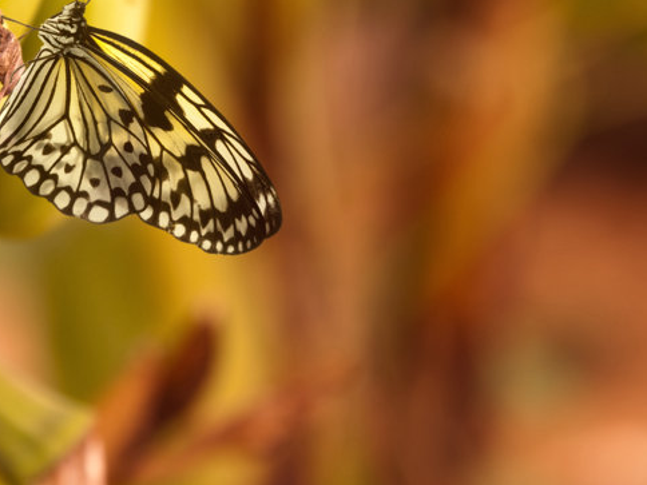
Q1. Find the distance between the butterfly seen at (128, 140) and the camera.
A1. approx. 14.0 inches

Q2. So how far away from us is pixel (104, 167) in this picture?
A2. approx. 13.9 inches

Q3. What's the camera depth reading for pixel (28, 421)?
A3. approx. 14.6 inches

